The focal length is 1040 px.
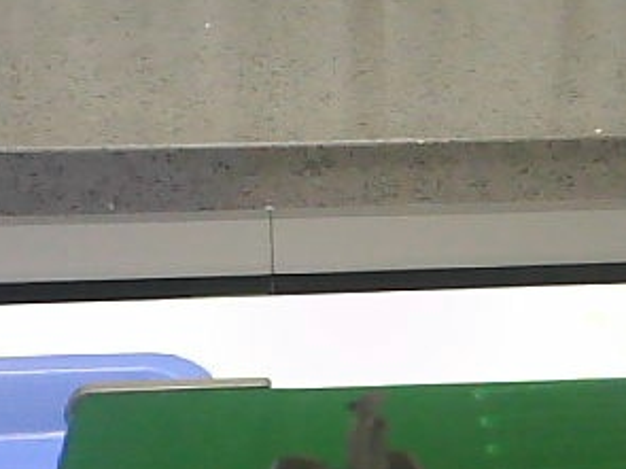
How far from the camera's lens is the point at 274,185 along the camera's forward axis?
1.832ft

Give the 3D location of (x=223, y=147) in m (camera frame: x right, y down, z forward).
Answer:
(-0.046, -0.045, 0.545)

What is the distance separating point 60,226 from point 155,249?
53 mm

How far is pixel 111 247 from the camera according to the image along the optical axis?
0.58 m

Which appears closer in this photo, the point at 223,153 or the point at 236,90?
the point at 223,153

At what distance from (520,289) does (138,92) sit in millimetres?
248

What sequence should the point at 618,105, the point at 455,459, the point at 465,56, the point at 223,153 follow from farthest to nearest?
1. the point at 465,56
2. the point at 618,105
3. the point at 223,153
4. the point at 455,459

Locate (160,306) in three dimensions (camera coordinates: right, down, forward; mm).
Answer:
(-86, 41, 586)

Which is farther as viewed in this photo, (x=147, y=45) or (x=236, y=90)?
(x=147, y=45)

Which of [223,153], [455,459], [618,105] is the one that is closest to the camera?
[455,459]

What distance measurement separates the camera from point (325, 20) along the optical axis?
0.72 m

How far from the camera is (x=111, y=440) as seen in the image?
38.5 cm

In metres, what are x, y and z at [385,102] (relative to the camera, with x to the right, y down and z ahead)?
(0.041, -0.075, 0.594)

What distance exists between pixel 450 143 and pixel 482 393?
18.1 cm

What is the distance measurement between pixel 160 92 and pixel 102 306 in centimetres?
12.8

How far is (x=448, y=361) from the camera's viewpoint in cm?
53.6

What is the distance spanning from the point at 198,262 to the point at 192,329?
43mm

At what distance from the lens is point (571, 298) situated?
1.920 ft

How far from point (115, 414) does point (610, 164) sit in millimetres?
300

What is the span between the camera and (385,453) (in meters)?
0.12

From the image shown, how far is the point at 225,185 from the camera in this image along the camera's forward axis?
0.56 meters

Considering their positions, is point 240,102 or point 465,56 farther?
point 465,56

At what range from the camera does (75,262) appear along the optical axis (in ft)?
1.93
